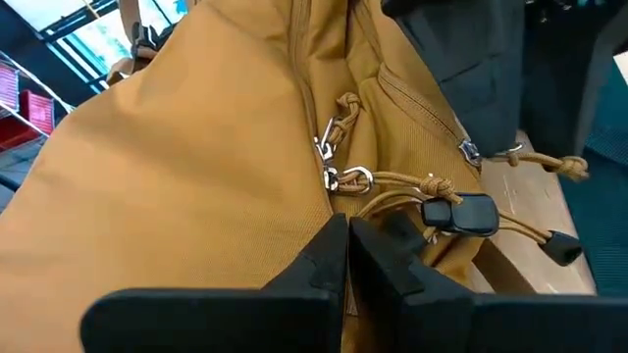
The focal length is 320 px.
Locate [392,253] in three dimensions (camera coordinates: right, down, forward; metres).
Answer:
(0.018, 0.018, 0.077)

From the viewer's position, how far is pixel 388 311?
0.064 m

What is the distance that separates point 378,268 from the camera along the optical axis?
70mm

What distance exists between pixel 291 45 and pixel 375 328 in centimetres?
17.4

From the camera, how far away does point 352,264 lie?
0.091m

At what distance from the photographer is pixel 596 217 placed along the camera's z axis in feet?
0.577

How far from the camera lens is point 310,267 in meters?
0.069

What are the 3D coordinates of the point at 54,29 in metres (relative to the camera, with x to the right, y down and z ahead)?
(-2.276, -1.299, 2.729)

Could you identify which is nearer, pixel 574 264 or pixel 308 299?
pixel 308 299

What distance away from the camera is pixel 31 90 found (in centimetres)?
288.1

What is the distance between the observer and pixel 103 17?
8.837 feet

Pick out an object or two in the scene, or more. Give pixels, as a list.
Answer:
- zipper pulls (327, 151)

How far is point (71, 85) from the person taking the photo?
301.3cm

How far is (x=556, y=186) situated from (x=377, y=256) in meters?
0.177

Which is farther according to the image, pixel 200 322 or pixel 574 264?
pixel 574 264

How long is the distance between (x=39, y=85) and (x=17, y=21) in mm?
551

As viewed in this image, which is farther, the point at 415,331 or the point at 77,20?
the point at 77,20

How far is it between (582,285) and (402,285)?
0.159 meters
